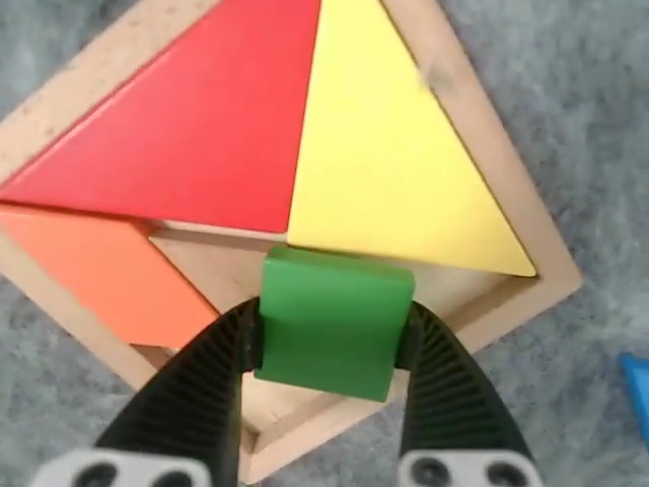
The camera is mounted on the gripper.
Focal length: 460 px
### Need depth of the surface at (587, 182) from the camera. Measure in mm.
128 mm.

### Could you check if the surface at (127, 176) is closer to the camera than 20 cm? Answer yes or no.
Yes.

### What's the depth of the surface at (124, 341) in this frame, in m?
0.127 m.

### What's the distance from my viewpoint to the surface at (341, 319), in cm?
11.5 cm.

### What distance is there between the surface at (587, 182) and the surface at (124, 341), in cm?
13.6 cm.

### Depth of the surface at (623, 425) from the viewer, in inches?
6.5 in.

